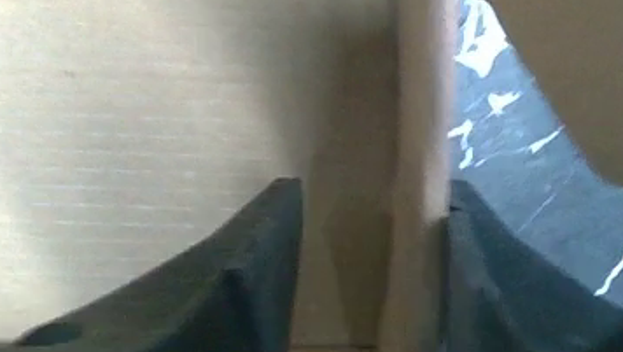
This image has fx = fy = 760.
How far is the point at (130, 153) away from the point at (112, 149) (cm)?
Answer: 0.4
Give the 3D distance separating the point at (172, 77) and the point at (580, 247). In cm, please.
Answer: 9.9
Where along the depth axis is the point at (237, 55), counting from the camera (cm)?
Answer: 16.2
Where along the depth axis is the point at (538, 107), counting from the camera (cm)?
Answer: 16.6
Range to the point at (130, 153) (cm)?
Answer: 16.7
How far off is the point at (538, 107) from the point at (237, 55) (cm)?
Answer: 6.8
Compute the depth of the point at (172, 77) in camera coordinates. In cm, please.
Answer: 16.3
